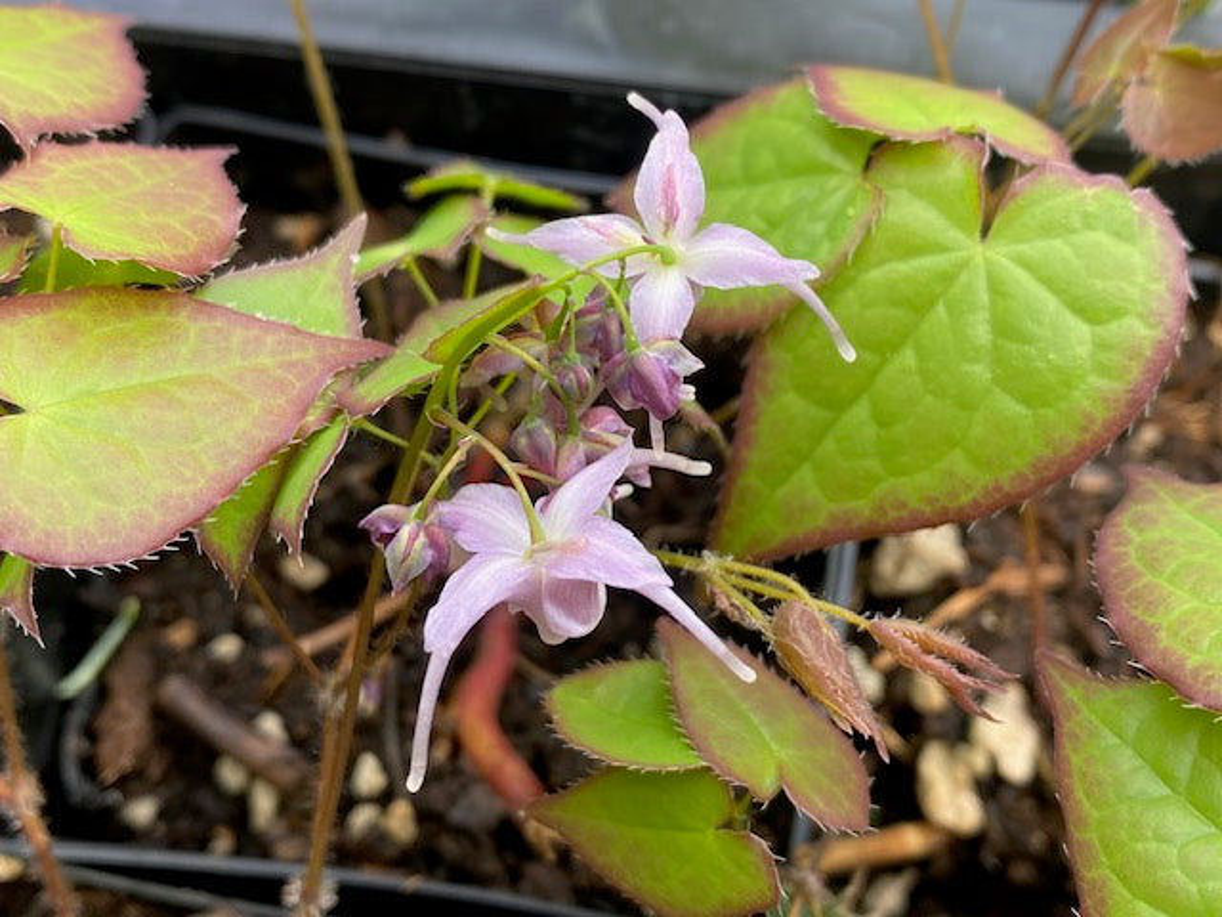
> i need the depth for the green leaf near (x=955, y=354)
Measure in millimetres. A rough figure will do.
Close to 234mm.
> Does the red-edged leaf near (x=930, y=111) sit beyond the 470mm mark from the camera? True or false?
False.
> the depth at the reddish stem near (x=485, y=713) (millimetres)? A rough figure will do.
The camera is 291mm from the reddish stem near (x=485, y=713).
